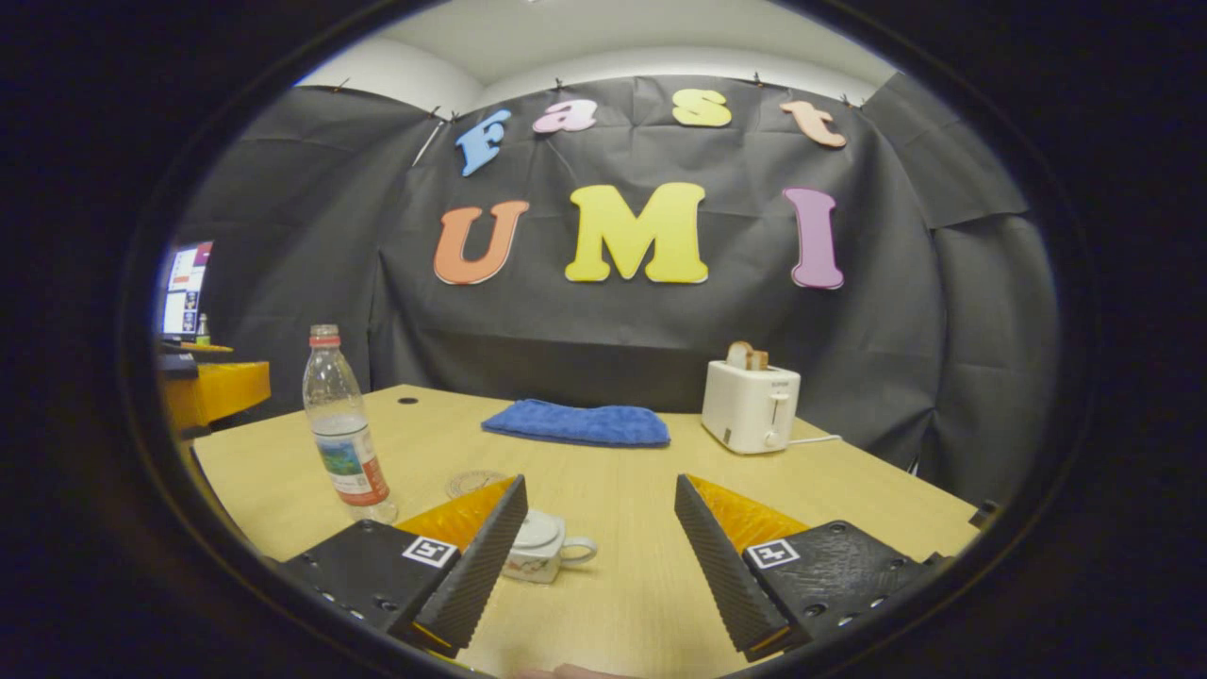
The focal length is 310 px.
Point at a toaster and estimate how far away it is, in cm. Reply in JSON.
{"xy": [748, 416], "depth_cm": 45.9}
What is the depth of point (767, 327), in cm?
62.7
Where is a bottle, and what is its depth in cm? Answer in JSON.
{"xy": [333, 399], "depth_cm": 19.0}
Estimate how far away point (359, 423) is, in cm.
21.1
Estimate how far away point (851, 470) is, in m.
0.349
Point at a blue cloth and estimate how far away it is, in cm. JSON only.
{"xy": [614, 425], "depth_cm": 56.7}
